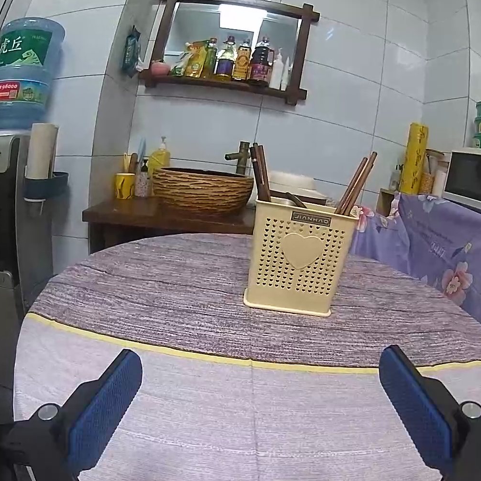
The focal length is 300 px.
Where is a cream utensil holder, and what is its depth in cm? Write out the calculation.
Pixel: (299, 260)
Endpoints: (252, 251), (343, 264)
Size in the image = √((343 - 252)² + (264 - 251)²) = 92 px
True size ≈ 12.9 cm
Depth = focal length × true size / size in the image = 300 × 12.9 / 92 = 42.1 cm
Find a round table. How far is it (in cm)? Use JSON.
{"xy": [212, 424], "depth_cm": 21.8}
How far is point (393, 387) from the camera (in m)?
0.09
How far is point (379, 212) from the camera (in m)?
1.46
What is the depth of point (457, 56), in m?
0.95
